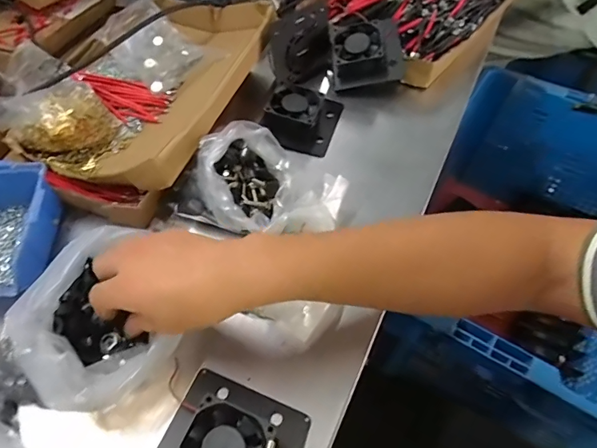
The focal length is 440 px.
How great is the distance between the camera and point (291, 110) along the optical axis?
1.711 feet

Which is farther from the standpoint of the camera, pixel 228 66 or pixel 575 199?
pixel 575 199

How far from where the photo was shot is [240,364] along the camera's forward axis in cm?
38.0

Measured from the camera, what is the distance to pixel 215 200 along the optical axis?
15.80 inches

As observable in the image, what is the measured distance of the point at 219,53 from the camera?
0.581 m

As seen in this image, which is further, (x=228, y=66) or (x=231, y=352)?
(x=228, y=66)

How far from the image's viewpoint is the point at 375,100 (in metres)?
0.588

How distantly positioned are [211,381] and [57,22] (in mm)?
617

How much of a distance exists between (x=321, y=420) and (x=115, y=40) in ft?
1.722

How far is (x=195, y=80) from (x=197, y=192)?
19.6 cm

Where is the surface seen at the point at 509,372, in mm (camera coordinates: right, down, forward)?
(251, 179, 574)

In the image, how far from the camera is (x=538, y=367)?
568 millimetres

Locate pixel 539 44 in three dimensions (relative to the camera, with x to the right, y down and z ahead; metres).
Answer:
(0.581, -0.439, 1.151)

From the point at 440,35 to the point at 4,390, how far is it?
0.630m

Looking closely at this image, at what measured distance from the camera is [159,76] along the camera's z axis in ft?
1.887

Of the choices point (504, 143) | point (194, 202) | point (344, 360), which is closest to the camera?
point (344, 360)

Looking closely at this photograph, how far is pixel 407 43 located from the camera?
1.970 ft

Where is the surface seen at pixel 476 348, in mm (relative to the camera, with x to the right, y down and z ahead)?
(217, 154, 583)

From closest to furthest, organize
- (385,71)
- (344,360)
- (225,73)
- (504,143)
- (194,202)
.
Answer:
(344,360), (194,202), (225,73), (385,71), (504,143)

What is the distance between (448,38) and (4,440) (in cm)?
64.2

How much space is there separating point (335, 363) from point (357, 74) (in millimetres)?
370

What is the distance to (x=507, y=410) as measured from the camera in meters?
0.689

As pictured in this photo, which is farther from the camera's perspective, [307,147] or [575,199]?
[575,199]
